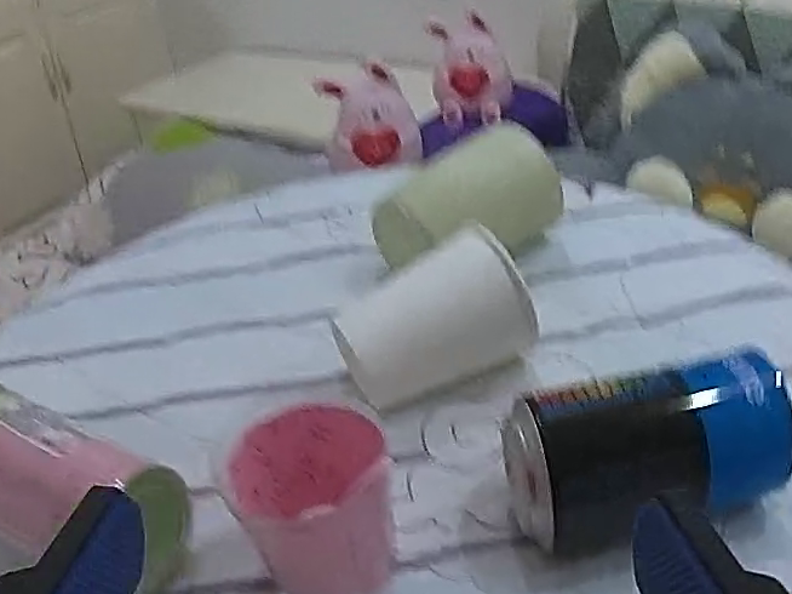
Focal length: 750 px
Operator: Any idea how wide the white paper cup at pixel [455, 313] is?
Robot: Approximately 6.2 centimetres.
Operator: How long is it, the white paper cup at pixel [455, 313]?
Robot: Approximately 9.3 centimetres.
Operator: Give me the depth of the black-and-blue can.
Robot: Approximately 26.2 centimetres.
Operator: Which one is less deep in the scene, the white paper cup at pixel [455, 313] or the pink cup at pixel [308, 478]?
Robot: The pink cup.
